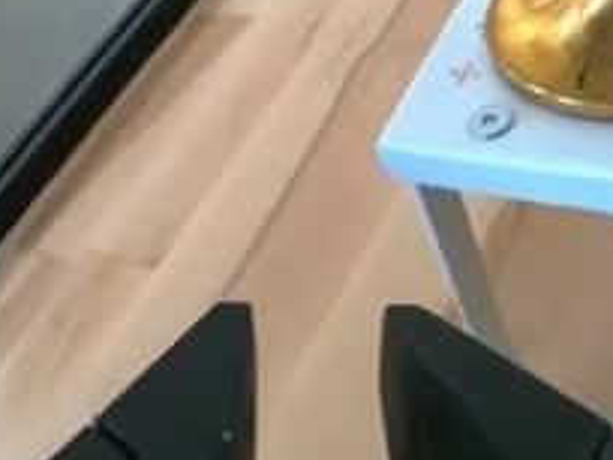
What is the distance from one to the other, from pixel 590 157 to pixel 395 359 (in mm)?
108

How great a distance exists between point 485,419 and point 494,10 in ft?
0.520

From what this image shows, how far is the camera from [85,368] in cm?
41.2

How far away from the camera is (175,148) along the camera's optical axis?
18.95 inches

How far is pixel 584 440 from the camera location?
7.5cm

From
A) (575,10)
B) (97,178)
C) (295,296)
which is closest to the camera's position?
(575,10)

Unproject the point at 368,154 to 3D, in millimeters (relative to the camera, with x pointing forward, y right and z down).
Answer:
(430, 26, -33)

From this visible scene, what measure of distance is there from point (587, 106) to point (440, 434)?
12.7 centimetres

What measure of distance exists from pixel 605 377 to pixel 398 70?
7.50 inches

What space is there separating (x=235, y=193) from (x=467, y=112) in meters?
0.241

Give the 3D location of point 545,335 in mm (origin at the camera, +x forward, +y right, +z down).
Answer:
(339, 80, 35)

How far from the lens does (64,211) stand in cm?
48.2

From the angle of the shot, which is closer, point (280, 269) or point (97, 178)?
point (280, 269)

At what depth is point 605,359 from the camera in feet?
1.071

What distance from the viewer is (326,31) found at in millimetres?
498

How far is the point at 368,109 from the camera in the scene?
44.9cm

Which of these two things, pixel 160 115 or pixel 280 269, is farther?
pixel 160 115

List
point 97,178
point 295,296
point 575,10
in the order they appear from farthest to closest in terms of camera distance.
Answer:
1. point 97,178
2. point 295,296
3. point 575,10

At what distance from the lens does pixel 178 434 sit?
0.074 metres

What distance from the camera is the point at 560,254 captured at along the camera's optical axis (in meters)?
0.358

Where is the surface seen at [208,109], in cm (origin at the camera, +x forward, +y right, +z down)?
(49.4, -5.1, -6.2)

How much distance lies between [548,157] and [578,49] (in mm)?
23

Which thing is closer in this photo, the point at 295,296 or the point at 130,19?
the point at 295,296
